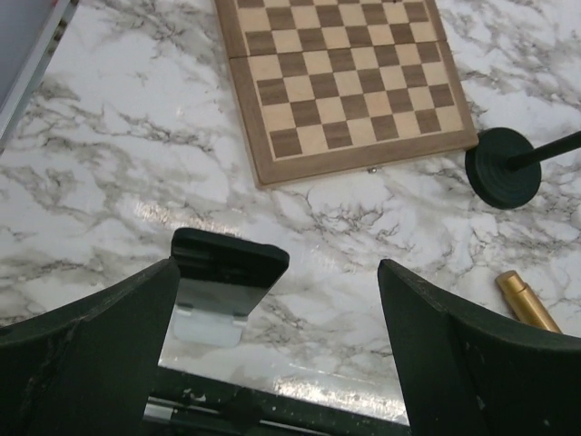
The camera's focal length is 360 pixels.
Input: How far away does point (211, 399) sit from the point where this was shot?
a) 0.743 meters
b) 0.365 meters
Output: b)
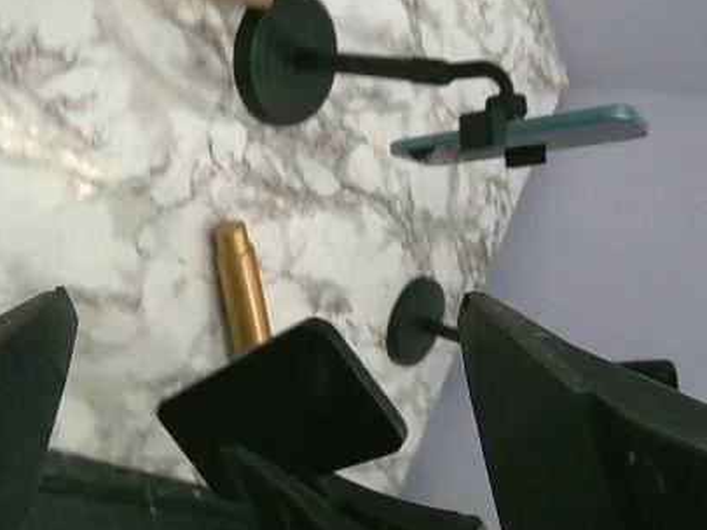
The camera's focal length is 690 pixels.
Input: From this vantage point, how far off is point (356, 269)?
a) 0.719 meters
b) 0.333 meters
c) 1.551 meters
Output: a)
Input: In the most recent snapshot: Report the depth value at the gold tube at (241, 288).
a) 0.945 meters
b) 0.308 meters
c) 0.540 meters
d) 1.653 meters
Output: c)
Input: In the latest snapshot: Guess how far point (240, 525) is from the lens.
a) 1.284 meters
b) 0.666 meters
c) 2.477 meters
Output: b)
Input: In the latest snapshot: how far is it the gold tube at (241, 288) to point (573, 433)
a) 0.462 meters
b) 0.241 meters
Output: a)
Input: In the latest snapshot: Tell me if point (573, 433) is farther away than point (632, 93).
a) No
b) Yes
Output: a)
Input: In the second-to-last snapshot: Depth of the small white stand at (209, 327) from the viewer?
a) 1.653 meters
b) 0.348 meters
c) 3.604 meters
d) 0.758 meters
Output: b)
